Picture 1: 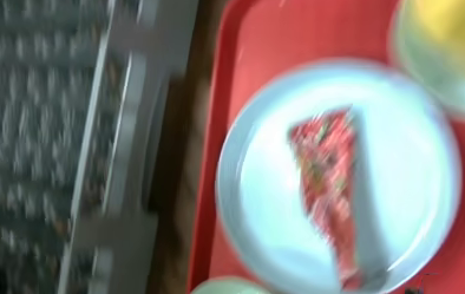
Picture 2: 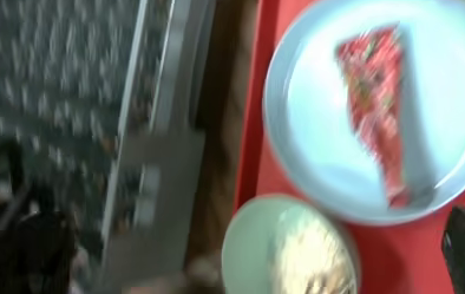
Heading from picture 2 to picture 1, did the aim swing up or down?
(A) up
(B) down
A

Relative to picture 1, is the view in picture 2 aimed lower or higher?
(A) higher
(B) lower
B

